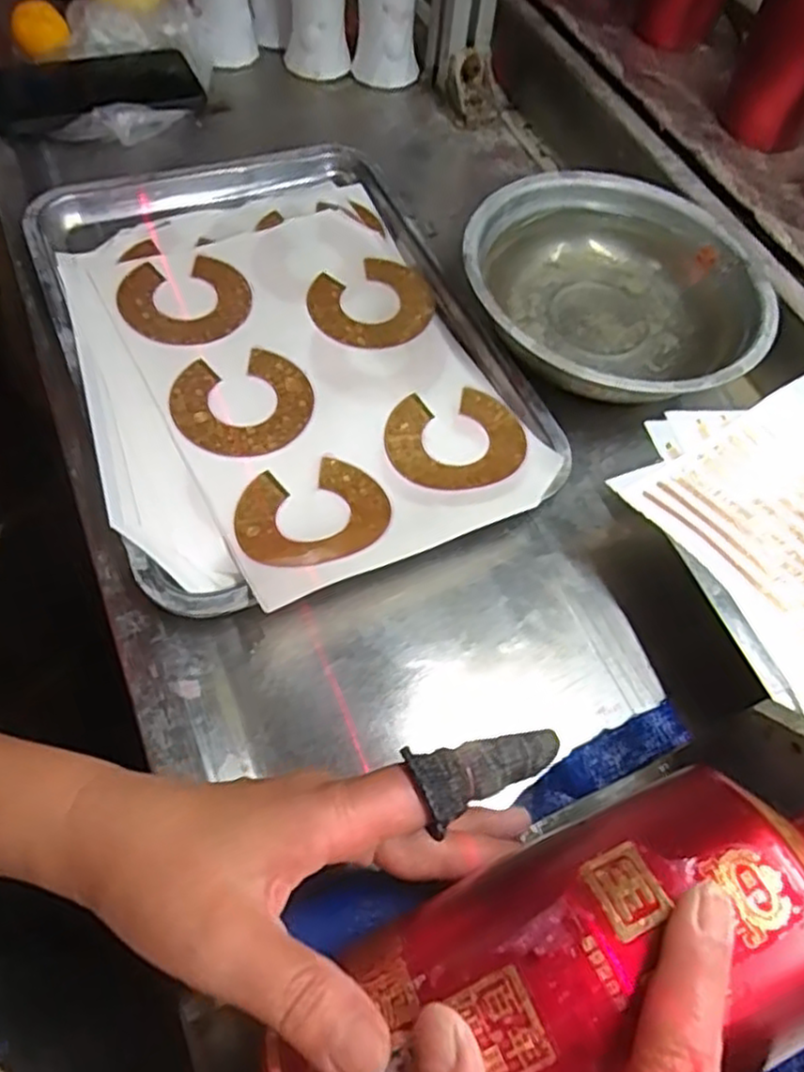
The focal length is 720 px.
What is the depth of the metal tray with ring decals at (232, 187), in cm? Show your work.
Edge pixels: (112, 179), (249, 609)
Real span ≈ 28.1 cm
Span in pixels = √((249 - 112)² + (609 - 179)²) = 451 px
Distance = focal length · real span / span in pixels = 720 · 28.1 / 451 = 44.9 cm
